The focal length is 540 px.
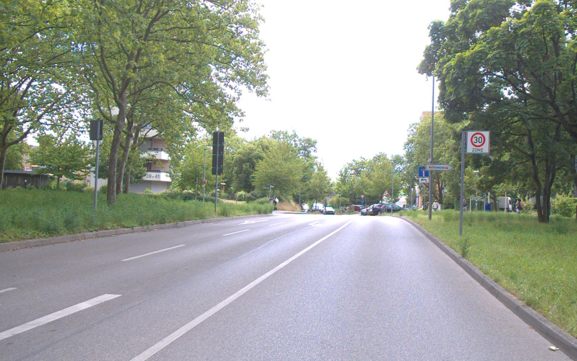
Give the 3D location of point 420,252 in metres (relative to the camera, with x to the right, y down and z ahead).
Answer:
(3.15, 1.63, 12.77)

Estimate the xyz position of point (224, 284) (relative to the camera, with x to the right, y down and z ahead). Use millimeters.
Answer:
(-986, 1516, 8261)

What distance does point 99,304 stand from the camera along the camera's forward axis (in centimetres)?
682

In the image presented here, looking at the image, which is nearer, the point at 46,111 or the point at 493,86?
the point at 493,86

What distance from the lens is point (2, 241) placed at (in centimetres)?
1161

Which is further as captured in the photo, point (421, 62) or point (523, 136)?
point (523, 136)

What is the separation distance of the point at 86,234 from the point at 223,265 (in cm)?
596

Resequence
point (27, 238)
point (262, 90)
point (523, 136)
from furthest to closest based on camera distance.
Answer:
1. point (523, 136)
2. point (262, 90)
3. point (27, 238)

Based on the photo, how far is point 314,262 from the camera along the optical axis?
35.1 feet

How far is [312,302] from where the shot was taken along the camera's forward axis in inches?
283

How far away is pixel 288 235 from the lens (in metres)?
16.8

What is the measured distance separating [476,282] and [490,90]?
1889 cm

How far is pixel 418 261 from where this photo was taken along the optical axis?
11.1 meters

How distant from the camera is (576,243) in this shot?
12.3 metres

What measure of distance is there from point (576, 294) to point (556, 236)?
6888 mm

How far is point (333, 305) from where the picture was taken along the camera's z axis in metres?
6.89

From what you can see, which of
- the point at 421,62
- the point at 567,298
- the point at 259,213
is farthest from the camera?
the point at 259,213

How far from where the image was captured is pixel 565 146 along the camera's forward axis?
2615cm

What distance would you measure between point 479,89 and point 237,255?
14.6 meters

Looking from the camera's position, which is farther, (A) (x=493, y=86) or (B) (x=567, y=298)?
(A) (x=493, y=86)

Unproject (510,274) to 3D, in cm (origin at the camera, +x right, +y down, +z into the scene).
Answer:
(358, 144, 856)

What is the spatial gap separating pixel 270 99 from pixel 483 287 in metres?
17.5

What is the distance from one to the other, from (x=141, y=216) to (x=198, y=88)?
5.15m
